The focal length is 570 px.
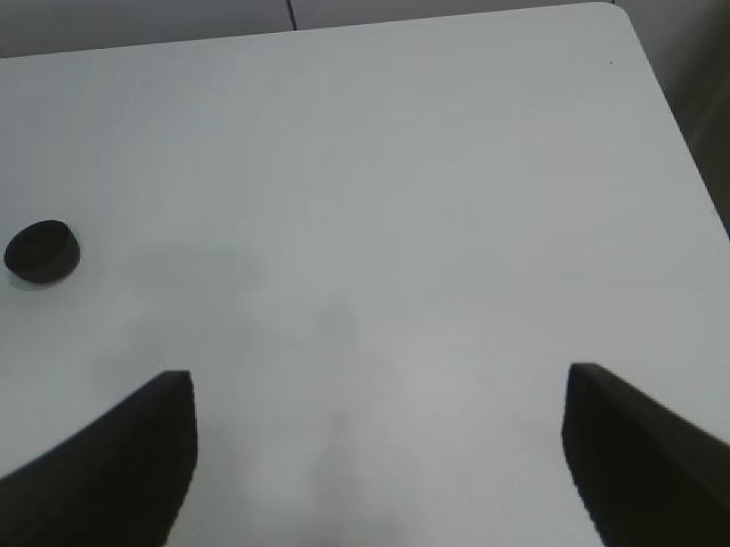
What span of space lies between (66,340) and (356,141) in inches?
10.61

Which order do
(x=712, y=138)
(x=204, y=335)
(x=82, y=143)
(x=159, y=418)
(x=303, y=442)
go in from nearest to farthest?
(x=159, y=418) → (x=303, y=442) → (x=204, y=335) → (x=82, y=143) → (x=712, y=138)

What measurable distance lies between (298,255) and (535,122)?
0.772ft

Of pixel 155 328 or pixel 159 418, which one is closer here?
pixel 159 418

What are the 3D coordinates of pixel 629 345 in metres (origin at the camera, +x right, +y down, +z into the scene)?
(0.170, 0.059, 0.371)

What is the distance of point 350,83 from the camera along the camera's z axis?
1.752 ft

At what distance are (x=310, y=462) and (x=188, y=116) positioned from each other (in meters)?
0.332

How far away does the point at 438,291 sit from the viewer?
0.403 metres

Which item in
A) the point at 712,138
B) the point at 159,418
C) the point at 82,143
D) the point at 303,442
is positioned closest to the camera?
the point at 159,418

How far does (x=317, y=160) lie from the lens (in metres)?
0.481

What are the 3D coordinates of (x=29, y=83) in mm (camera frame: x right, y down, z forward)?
(-328, -166, 562)

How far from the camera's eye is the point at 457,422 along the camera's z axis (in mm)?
350

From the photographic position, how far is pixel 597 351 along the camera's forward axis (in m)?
0.370

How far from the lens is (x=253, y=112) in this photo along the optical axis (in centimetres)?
52.0

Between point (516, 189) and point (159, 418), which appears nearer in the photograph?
point (159, 418)

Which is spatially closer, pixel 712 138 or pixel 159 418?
pixel 159 418

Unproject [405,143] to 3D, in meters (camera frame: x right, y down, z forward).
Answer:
(0.034, -0.095, 0.487)

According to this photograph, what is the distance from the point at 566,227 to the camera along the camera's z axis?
427 millimetres

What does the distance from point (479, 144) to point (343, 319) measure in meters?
0.197

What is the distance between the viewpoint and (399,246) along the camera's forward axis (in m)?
0.426

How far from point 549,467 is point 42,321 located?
13.82 inches

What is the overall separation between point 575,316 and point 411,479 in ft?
0.505

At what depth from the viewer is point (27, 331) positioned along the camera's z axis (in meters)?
0.405
